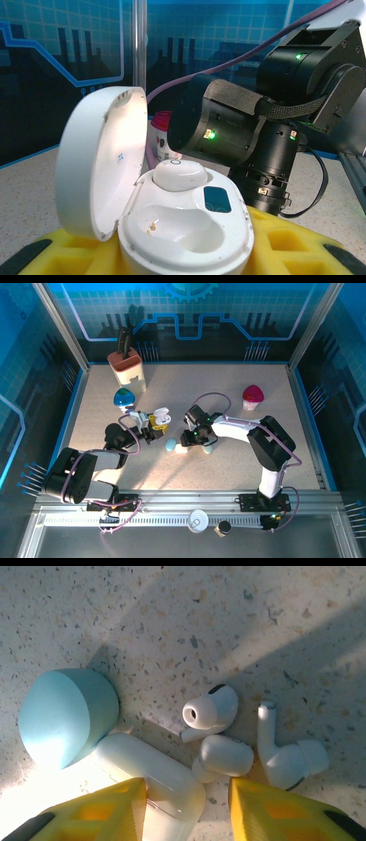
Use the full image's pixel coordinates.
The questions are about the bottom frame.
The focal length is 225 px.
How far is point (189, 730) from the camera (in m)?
0.103
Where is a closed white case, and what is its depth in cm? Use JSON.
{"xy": [148, 774], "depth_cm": 9.9}
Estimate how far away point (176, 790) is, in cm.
9.5
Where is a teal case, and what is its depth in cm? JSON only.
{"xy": [66, 715], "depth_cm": 9.9}
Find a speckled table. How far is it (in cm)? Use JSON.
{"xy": [171, 612], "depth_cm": 9.5}
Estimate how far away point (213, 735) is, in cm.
9.6
